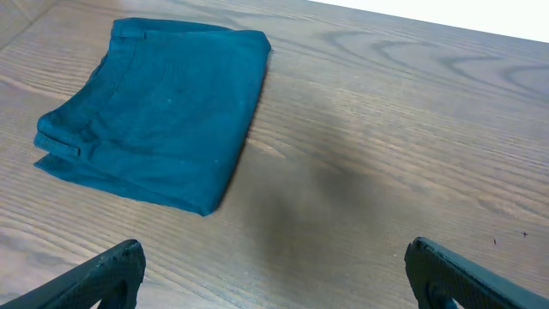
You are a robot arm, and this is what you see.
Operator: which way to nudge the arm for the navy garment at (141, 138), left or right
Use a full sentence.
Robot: To bring the tool in line with the navy garment at (141, 138), nudge it left.
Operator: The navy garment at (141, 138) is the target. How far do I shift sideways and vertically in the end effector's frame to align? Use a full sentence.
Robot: To line the gripper up with the navy garment at (141, 138) in its own frame, it should move 0.163 metres to the left and 0.057 metres down.
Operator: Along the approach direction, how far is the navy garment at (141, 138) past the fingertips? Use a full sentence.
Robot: Along the gripper's pointing direction, the navy garment at (141, 138) lies ahead of the fingertips by 0.239 metres.
